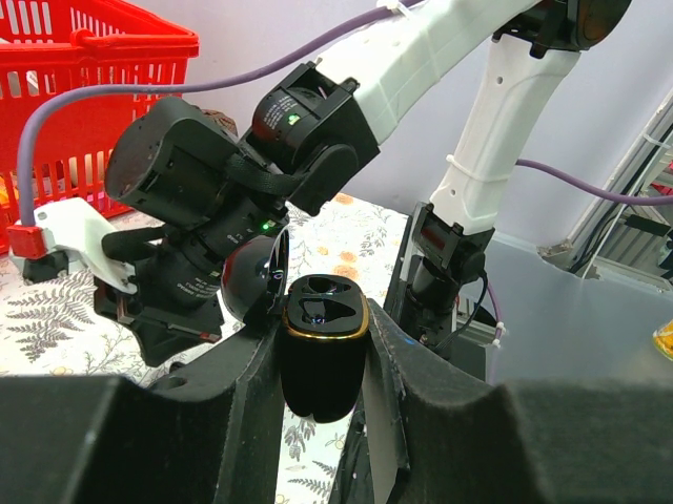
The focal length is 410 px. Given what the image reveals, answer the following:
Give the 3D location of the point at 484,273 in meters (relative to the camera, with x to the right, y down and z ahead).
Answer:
(0.190, 0.022, 0.502)

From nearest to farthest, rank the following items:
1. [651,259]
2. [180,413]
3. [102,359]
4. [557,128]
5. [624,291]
[180,413] → [102,359] → [557,128] → [624,291] → [651,259]

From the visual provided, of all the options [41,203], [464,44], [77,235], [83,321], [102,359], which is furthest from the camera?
[41,203]

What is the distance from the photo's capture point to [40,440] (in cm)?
3.1

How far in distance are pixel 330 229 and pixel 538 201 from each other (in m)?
0.39

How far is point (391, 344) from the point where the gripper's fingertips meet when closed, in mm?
55

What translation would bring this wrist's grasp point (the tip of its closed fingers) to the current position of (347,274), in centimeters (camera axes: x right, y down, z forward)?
(2.9, 0.9, 43.8)

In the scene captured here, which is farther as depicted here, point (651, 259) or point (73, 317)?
point (651, 259)

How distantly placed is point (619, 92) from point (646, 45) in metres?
0.07

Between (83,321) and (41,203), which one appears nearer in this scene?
(83,321)

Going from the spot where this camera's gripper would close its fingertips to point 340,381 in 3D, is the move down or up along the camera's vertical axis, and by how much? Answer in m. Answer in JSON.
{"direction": "down", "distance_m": 0.018}

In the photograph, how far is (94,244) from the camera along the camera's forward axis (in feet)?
0.89

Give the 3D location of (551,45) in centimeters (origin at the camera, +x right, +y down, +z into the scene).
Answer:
(18.0, -17.0, 32.9)

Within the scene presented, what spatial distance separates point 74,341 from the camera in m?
0.41

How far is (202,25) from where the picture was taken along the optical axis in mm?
738

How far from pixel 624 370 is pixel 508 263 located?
23.4 centimetres

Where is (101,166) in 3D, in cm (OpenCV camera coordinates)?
(-28.1, -11.1, 50.6)

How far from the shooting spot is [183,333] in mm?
328

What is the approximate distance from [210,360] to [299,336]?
0.03 metres

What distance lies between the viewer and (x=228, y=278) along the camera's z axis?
117 millimetres

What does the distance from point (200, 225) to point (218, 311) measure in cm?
9.5

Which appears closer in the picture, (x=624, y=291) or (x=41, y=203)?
(x=41, y=203)

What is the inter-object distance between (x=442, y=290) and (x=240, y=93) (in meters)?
0.54

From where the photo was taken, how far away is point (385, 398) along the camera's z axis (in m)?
0.07

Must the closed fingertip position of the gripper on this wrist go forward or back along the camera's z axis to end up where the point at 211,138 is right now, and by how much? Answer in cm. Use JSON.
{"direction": "forward", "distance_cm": 9.5}

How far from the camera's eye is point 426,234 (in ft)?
1.62

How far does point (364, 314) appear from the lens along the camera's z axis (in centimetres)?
11.9
